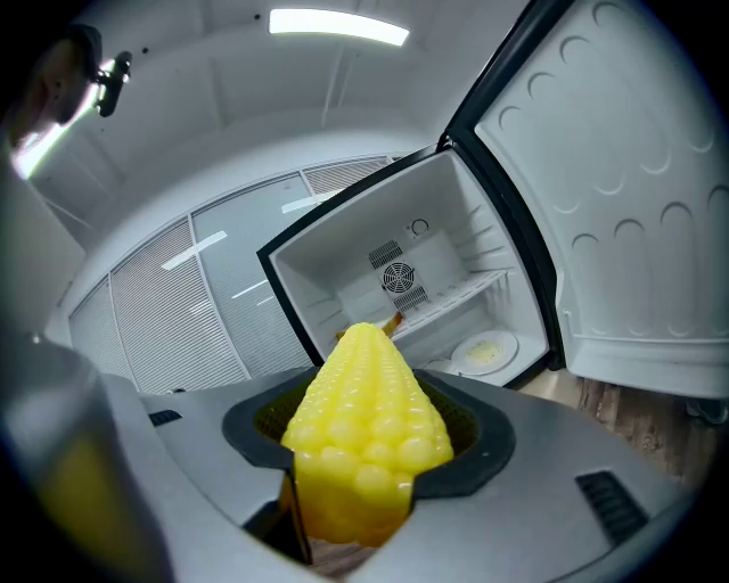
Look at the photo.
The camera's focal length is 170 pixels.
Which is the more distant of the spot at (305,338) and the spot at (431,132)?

The spot at (431,132)

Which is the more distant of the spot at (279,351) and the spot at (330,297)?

The spot at (279,351)

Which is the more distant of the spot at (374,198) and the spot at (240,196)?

The spot at (240,196)

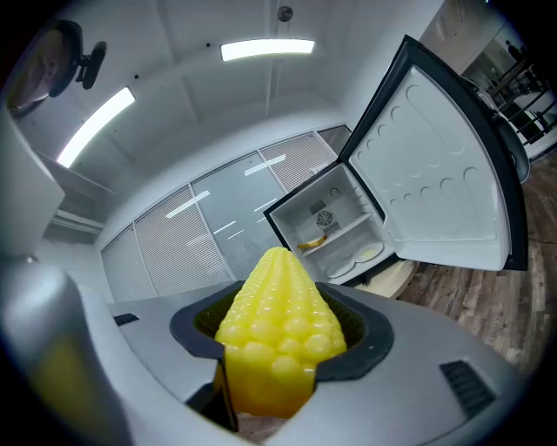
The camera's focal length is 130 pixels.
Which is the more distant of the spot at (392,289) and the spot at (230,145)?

The spot at (230,145)

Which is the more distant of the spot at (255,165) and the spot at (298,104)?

The spot at (298,104)

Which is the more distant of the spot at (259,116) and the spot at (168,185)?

The spot at (259,116)

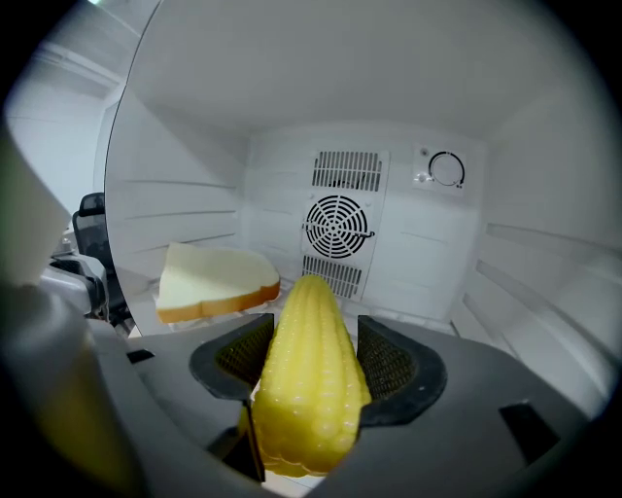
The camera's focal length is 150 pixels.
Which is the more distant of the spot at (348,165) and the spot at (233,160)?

The spot at (233,160)

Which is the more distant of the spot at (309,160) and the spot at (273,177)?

The spot at (273,177)

